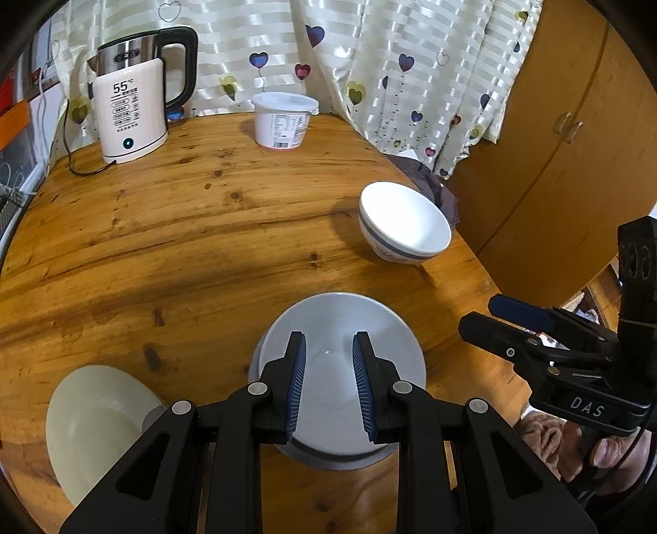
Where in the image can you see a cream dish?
(95, 427)

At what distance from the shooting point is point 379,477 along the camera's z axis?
6.17 inches

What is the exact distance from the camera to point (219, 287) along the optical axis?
0.228 m

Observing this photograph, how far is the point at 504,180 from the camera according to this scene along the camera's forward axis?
73.6 cm

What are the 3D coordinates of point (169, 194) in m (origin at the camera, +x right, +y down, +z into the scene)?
(-0.215, -0.111, 0.284)

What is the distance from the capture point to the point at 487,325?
12.3cm

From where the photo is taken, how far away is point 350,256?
0.289 metres

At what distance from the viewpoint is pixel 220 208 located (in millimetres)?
289

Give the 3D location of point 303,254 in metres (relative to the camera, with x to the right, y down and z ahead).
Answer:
(-0.025, -0.023, 0.275)

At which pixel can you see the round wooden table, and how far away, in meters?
(184, 229), 0.257 meters

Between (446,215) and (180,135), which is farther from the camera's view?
(446,215)

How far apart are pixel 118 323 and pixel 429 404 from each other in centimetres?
25.5

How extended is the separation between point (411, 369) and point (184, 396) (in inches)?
6.93

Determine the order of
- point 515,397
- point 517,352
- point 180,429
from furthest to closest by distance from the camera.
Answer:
point 515,397
point 517,352
point 180,429

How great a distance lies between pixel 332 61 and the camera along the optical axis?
16.88 inches

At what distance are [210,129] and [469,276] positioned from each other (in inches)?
21.42

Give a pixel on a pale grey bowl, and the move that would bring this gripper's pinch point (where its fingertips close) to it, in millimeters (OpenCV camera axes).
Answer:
(340,328), offset (11, 5, 55)

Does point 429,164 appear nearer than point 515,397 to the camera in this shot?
No

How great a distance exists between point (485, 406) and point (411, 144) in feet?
3.343

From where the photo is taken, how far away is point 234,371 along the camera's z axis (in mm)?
187
